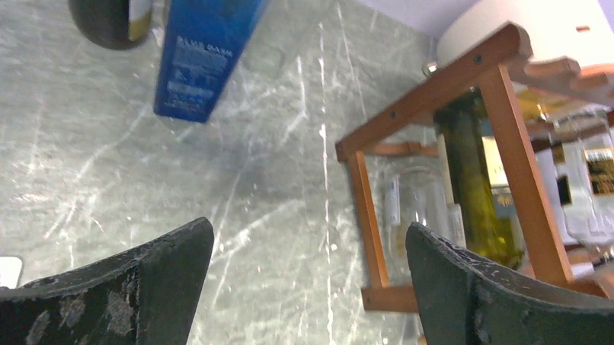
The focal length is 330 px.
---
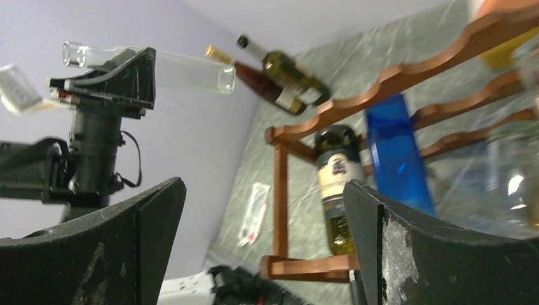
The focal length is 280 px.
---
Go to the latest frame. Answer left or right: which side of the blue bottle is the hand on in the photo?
left
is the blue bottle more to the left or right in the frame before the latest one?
left
